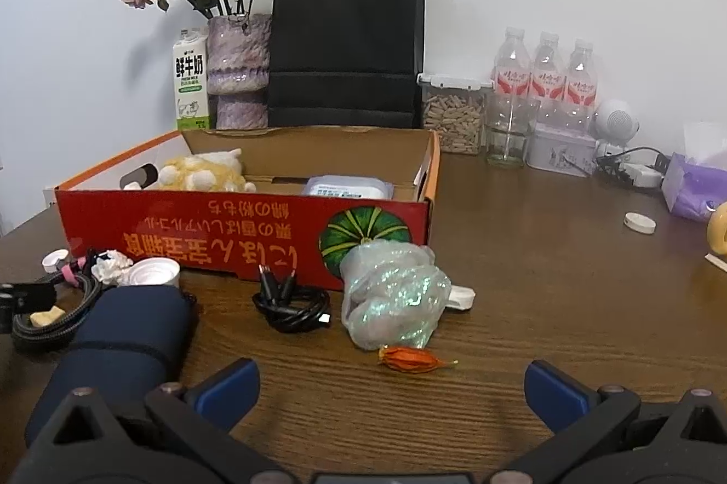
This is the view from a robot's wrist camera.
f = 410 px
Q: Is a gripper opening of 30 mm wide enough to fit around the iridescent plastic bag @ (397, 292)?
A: no
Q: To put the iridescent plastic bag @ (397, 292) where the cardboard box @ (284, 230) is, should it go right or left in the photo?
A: left
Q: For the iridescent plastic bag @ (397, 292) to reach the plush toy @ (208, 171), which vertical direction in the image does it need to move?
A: up
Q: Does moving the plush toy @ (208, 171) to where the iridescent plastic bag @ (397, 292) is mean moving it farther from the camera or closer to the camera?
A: closer
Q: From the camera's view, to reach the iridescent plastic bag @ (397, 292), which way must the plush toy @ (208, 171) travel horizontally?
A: right
